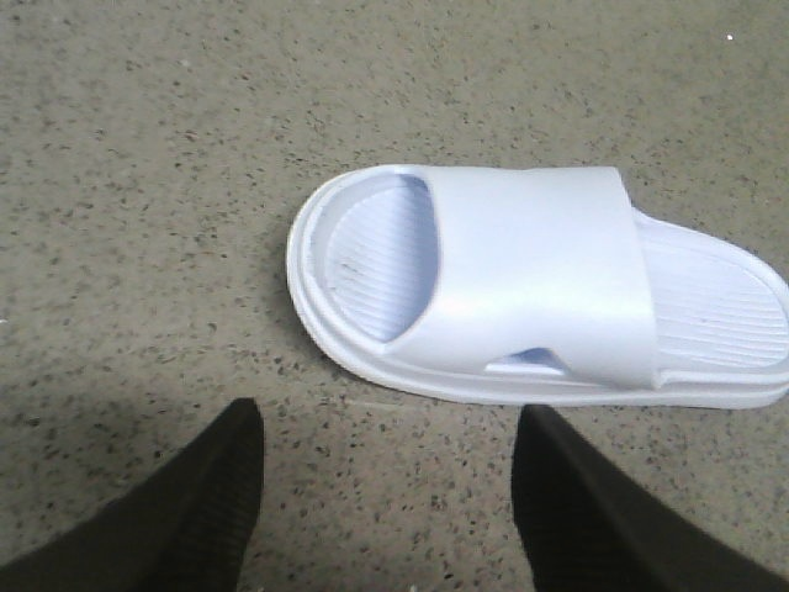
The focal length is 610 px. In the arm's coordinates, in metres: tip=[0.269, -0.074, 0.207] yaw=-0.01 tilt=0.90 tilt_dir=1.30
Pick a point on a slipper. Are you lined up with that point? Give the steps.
Slipper: pixel (461, 284)
Where the gripper would land if lowered vertically: (290, 508)
Offset right in the picture ≈ 0.043 m
Offset up in the picture ≈ 0.069 m
Picture right, in the arm's axes = (cos(yaw), sin(yaw)) = (cos(-0.01), sin(-0.01)) = (1.000, -0.010)
Picture up, in the arm's axes = (-sin(yaw), cos(yaw)) = (0.010, 1.000)
Move = offset right × picture right + offset up × picture up = 0.043 × (1.000, -0.010) + 0.069 × (0.010, 1.000) = (0.044, 0.069) m
Target = tip + move = (0.269, -0.074) + (0.044, 0.069) = (0.313, -0.005) m
Length of the move = √(0.044² + 0.069²) = 0.082 m
Lined up (within 0.02 m)? 0.082 ≥ 0.02, so no
